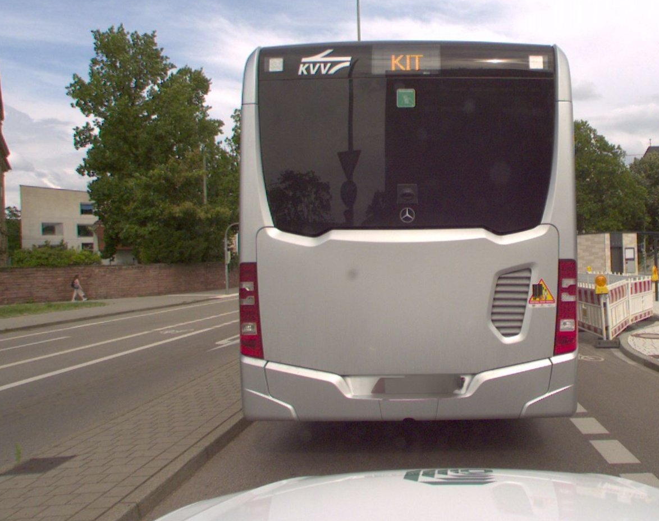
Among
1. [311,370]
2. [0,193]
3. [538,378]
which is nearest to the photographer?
[538,378]

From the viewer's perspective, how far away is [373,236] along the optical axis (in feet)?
12.9

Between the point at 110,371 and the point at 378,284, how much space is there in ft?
24.1

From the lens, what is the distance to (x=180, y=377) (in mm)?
8605

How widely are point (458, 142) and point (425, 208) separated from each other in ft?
1.82

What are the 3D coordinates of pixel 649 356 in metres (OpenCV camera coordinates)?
(4.78, 1.42, 7.34)

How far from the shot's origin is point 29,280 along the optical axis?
36.8 m

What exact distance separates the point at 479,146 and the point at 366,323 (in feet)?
4.88

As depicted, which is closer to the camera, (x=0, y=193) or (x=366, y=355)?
(x=366, y=355)

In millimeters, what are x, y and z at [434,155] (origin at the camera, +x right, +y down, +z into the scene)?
(774, -752, 3857)

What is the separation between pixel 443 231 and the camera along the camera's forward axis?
12.6ft

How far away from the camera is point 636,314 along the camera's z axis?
36.5 feet

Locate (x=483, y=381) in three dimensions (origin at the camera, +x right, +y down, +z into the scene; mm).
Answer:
(1113, 855, 3750)

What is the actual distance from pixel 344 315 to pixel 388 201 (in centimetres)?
88

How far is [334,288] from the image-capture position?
4031 millimetres

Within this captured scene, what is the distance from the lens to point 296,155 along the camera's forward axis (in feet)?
13.3

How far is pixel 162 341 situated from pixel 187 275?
32543mm

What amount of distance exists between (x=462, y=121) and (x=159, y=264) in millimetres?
42549

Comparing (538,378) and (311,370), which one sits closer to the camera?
(538,378)

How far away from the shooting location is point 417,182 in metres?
3.89

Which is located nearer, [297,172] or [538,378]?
[538,378]

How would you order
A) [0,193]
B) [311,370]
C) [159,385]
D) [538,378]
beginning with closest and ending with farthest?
1. [538,378]
2. [311,370]
3. [159,385]
4. [0,193]

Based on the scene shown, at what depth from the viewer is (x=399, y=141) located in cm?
392
